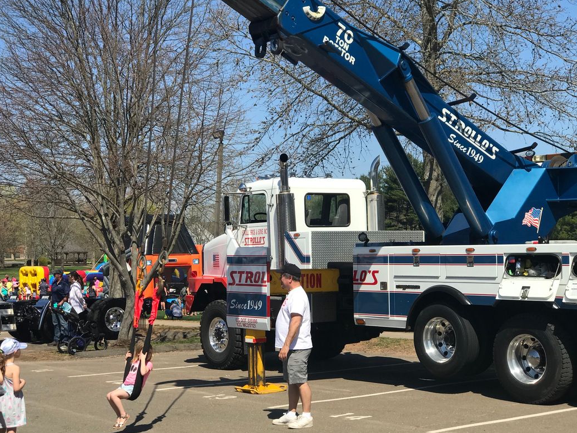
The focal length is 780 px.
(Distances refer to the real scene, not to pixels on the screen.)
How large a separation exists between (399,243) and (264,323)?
7.86ft

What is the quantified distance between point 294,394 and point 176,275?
26169mm

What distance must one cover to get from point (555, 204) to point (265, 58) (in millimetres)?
8675

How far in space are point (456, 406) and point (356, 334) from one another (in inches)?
147

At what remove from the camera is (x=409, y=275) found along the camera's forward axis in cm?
1107

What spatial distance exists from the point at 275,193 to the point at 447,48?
6.52 metres

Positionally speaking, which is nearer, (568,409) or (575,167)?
(568,409)

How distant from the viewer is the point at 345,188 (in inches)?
553

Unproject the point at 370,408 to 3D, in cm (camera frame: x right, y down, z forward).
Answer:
(102, 240, 974)

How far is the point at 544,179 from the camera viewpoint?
1156 cm

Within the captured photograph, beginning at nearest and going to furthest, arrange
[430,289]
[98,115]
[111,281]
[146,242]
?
[430,289], [146,242], [98,115], [111,281]

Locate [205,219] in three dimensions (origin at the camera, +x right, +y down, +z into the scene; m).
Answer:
(-2.76, 0.11, 25.97)

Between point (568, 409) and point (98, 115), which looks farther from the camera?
point (98, 115)

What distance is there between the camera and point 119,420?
818cm

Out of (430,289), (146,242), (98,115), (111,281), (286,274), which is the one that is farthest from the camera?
(111,281)

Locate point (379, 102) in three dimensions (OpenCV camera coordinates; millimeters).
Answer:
(1301, -1636, 11204)

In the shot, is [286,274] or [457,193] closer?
[286,274]

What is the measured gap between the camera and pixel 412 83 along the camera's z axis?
1110 cm

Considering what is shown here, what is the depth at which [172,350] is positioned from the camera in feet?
56.3

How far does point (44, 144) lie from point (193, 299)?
493 cm

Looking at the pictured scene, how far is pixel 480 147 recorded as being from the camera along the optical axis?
1168 cm

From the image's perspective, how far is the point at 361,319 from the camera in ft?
38.7

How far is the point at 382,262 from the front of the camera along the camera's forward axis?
11438 millimetres
